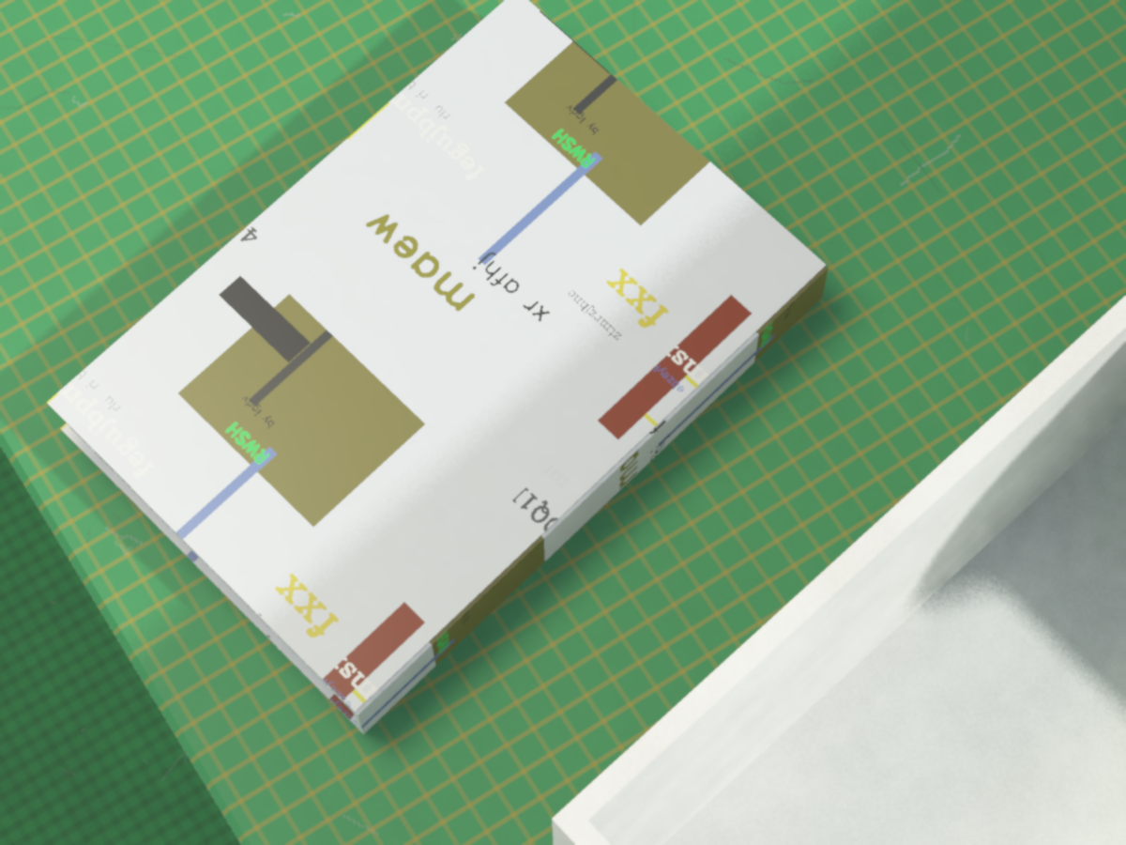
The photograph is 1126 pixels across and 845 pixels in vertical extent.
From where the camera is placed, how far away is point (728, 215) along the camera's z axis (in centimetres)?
75.5

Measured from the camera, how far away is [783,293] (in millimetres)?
747

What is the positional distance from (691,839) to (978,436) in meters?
0.150

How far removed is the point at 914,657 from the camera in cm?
73.0

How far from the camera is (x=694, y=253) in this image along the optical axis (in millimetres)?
751

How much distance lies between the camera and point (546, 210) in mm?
756

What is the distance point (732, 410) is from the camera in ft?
2.487

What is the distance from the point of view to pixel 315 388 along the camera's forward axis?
2.422ft

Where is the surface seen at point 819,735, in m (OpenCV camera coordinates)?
(0.068, 0.083, 0.723)

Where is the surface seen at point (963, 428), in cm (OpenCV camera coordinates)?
(11.1, 0.2, 75.6)

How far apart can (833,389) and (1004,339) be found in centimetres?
5.1

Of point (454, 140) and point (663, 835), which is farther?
point (454, 140)

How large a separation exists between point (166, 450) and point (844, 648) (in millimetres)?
189

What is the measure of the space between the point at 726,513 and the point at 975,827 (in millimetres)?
108

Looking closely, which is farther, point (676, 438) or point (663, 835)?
point (676, 438)

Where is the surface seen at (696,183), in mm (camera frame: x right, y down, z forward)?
(37, -66, 759)

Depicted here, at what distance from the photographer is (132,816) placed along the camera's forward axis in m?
1.633

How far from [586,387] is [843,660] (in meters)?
0.103

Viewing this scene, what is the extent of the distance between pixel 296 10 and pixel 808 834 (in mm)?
284

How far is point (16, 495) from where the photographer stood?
1.704m

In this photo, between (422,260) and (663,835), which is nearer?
(663,835)
